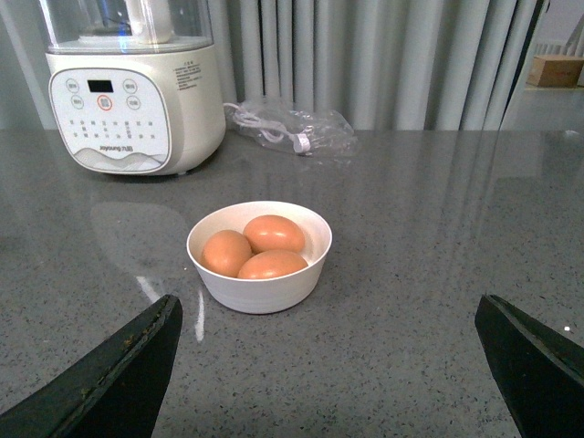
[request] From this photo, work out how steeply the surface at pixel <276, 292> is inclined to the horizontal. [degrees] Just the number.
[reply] 75
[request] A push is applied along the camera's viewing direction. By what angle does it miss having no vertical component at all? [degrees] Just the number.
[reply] 30
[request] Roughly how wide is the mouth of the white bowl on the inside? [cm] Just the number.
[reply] 11.0
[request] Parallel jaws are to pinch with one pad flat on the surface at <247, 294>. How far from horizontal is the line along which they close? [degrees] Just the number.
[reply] 15
